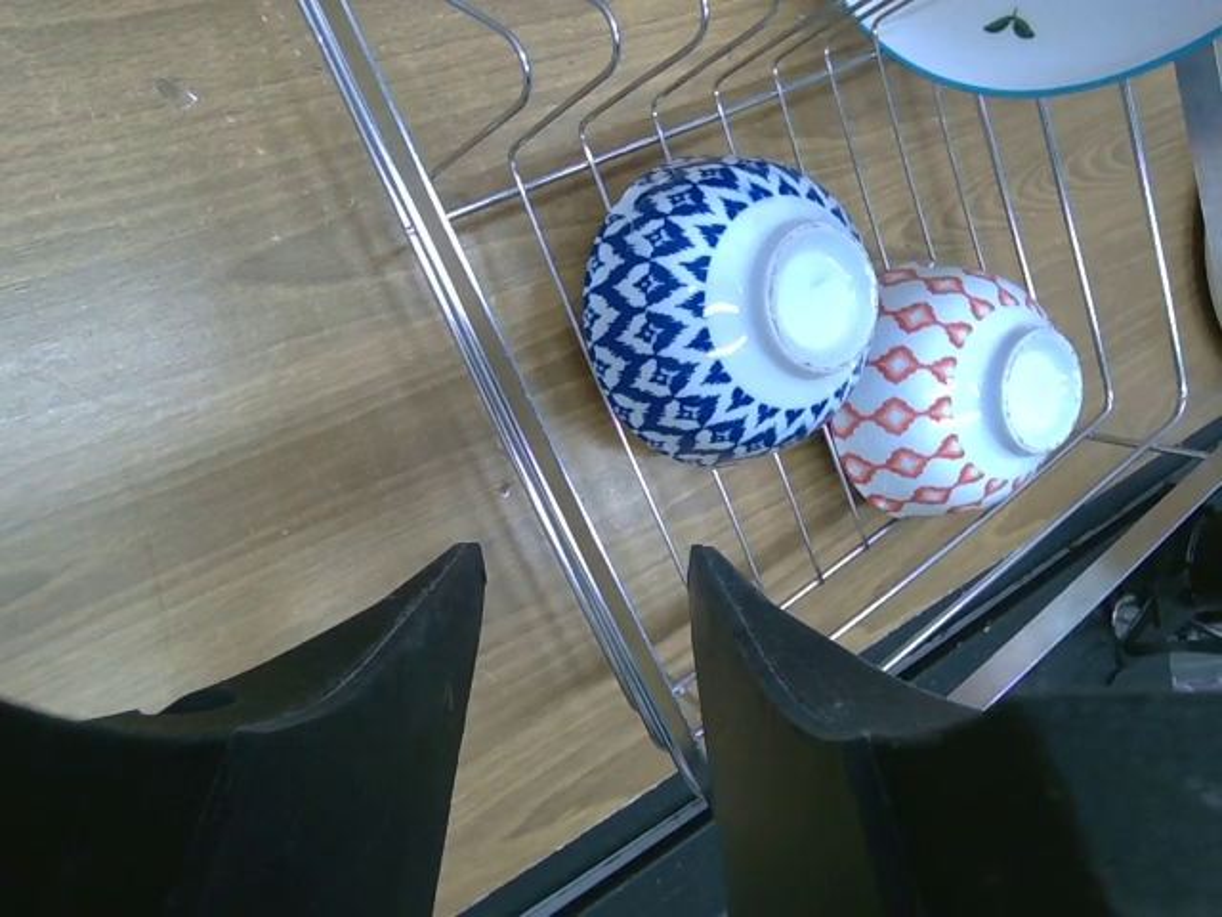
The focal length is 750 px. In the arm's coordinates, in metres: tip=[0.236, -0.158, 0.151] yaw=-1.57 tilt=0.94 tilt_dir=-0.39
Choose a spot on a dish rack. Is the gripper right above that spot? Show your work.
Dish rack: pixel (804, 58)
Going straight down, the gripper lands at: (428, 509)
Error right in the image ~ 0.167 m
Error up in the image ~ 0.195 m
Image right, in the arm's axes = (cos(yaw), sin(yaw)) = (cos(-1.57), sin(-1.57)) = (0.001, -1.000)
Image up, in the arm's axes = (-sin(yaw), cos(yaw)) = (1.000, 0.001)
Move = error right * image right + error up * image up = 0.167 * (0.001, -1.000) + 0.195 * (1.000, 0.001) = (0.195, -0.167) m
New position = tip + move = (0.236, -0.158) + (0.195, -0.167) = (0.431, -0.325) m
Length of the move = sqrt(0.195**2 + (-0.167)**2) = 0.257 m
Lined up (within 0.02 m)? 0.257 >= 0.02, so no
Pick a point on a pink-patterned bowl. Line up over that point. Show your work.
Pink-patterned bowl: pixel (965, 400)
Going straight down, the gripper lands at: (428, 509)
Error right in the image ~ 0.188 m
Error up in the image ~ 0.039 m
Image right, in the arm's axes = (cos(yaw), sin(yaw)) = (cos(-1.57), sin(-1.57)) = (0.001, -1.000)
Image up, in the arm's axes = (-sin(yaw), cos(yaw)) = (1.000, 0.001)
Move = error right * image right + error up * image up = 0.188 * (0.001, -1.000) + 0.039 * (1.000, 0.001) = (0.039, -0.188) m
New position = tip + move = (0.236, -0.158) + (0.039, -0.188) = (0.275, -0.346) m
Length of the move = sqrt(0.039**2 + (-0.188)**2) = 0.192 m
Lined up already (within 0.02 m)? 0.192 >= 0.02, so no
